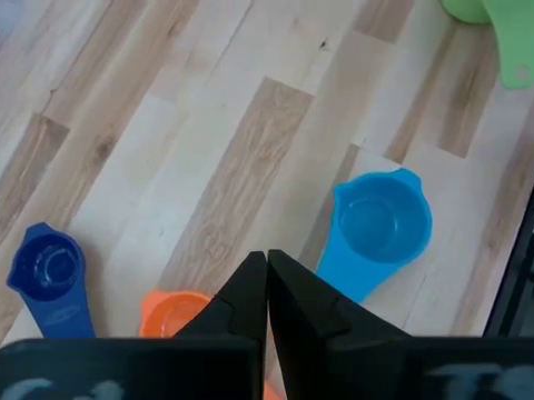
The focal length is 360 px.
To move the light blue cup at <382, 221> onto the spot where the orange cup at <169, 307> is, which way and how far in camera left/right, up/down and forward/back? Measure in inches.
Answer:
left by 6.3 inches / down by 2.3 inches / back by 0.9 inches
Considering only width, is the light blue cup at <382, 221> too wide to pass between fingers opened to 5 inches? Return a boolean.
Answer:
false
